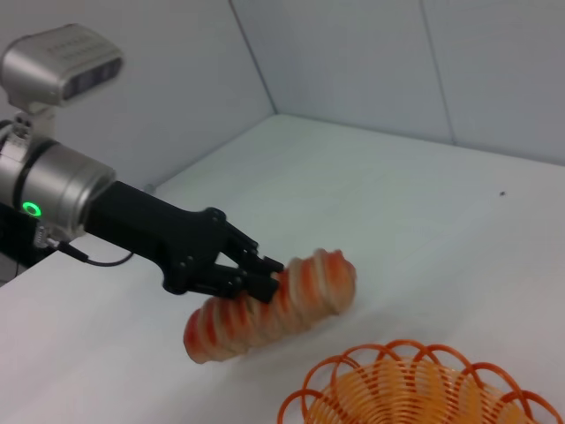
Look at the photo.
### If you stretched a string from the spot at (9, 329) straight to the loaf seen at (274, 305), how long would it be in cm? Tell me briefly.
Around 45.2cm, point to point.

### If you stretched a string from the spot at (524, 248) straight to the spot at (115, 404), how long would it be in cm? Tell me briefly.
Around 37.2cm, point to point.

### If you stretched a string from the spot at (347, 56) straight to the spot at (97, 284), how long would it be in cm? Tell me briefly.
Around 43.0cm, point to point.

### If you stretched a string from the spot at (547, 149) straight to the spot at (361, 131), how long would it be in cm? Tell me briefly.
Around 28.2cm, point to point.

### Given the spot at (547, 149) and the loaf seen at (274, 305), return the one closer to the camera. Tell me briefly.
That would be the loaf seen at (274, 305).

